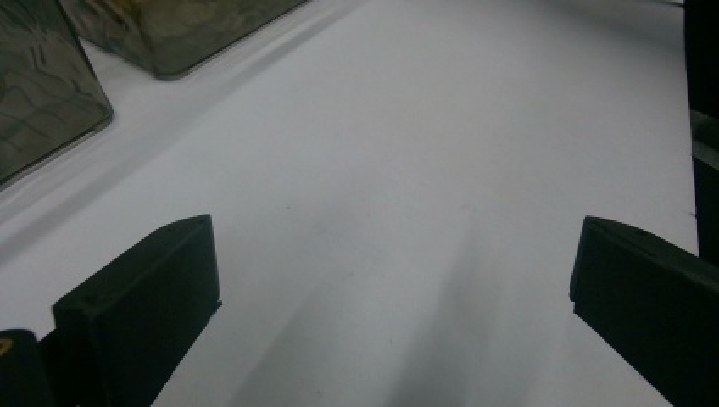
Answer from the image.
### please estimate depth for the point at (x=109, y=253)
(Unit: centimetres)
That's 13.1 cm.

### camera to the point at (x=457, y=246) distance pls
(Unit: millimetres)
Somewhere near 150 mm.

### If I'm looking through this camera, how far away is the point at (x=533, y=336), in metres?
About 0.129 m from the camera.

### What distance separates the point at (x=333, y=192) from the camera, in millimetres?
Estimated at 160 mm.

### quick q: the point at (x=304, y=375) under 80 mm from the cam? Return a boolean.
False

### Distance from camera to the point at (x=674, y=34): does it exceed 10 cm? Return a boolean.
True

